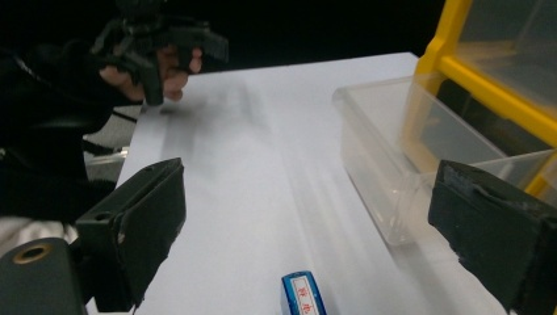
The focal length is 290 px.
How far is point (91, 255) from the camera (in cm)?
6.2
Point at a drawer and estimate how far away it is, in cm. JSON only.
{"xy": [388, 151], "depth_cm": 18.2}
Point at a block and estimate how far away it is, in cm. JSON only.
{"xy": [302, 294], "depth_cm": 15.9}
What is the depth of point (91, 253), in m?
0.06
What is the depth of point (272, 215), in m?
0.27
